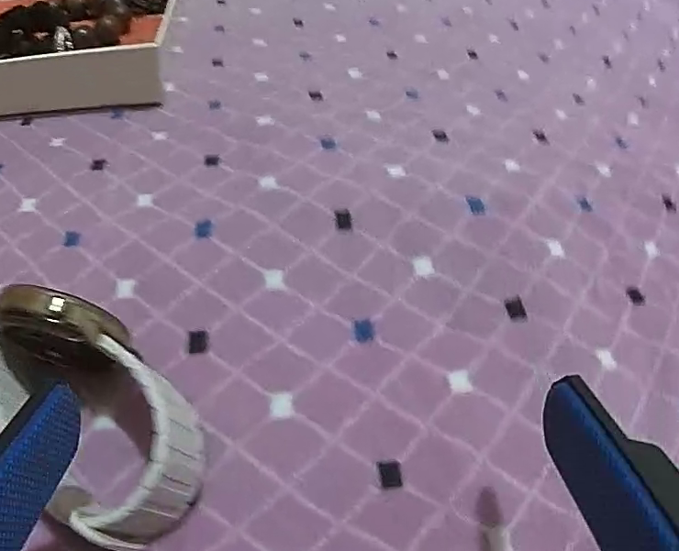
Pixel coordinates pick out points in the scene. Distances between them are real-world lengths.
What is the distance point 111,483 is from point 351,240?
0.395 feet

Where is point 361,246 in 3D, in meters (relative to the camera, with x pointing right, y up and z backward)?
(0.008, 0.011, -0.209)

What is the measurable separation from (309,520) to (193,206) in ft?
0.447

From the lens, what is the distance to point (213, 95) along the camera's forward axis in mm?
289

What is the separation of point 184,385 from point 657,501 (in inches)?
5.24

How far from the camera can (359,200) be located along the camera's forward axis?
0.227m

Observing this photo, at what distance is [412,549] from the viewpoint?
0.132m

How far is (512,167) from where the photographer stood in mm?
248

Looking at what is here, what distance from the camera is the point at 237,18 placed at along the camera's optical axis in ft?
1.189

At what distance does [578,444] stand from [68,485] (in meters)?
0.128

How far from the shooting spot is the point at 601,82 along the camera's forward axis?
326 millimetres

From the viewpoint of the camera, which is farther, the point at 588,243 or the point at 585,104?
the point at 585,104

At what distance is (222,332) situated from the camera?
181 millimetres

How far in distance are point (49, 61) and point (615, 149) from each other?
0.300 meters

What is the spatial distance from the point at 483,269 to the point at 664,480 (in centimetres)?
13.2

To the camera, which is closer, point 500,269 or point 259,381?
point 259,381

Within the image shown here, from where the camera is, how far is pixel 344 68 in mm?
315

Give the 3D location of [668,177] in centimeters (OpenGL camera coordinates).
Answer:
(17.0, 4.7, -25.4)

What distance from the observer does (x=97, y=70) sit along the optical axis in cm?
26.1

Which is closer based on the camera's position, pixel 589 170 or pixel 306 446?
pixel 306 446

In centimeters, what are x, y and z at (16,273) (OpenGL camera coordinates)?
(-12.3, -0.1, -19.1)

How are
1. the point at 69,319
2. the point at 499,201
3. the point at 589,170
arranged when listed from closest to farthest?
the point at 69,319, the point at 499,201, the point at 589,170

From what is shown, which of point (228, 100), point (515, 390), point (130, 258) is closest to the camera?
point (515, 390)
